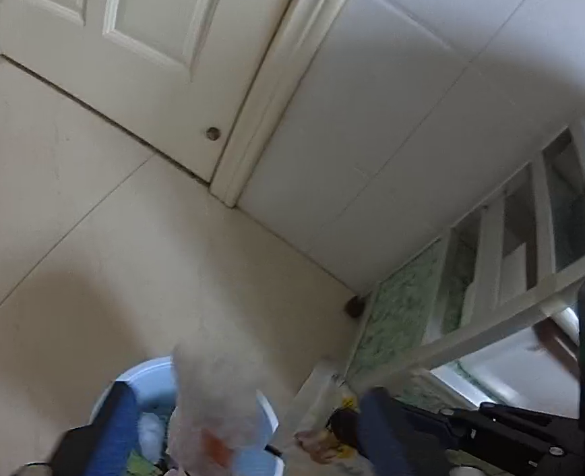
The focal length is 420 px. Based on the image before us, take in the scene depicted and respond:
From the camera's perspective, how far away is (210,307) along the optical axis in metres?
0.859

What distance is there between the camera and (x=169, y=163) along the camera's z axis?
99.2cm

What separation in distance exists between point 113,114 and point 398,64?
2.480 feet

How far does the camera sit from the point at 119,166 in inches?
36.80

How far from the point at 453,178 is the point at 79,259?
74.7 cm

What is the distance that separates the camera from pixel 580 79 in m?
0.518

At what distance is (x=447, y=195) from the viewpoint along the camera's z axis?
786 millimetres

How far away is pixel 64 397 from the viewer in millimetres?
650

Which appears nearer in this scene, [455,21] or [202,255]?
[455,21]

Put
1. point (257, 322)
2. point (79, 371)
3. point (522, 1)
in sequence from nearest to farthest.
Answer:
point (522, 1)
point (79, 371)
point (257, 322)

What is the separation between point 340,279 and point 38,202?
73.0cm

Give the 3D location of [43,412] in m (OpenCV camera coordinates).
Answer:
(-0.439, 0.304, 0.620)

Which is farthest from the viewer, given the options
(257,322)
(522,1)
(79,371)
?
(257,322)

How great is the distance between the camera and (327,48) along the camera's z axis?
27.46 inches

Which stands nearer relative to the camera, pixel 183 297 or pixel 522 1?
pixel 522 1

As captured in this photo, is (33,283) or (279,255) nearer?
(33,283)

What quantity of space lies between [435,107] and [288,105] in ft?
0.940

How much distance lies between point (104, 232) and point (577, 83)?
0.927m

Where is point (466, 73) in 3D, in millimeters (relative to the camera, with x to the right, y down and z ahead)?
(282, -267, 615)

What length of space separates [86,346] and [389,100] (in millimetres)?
710

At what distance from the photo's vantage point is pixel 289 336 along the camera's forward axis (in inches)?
35.39

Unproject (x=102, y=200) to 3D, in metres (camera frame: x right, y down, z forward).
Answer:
(-0.415, -0.089, 0.874)

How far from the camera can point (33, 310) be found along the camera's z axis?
701 millimetres
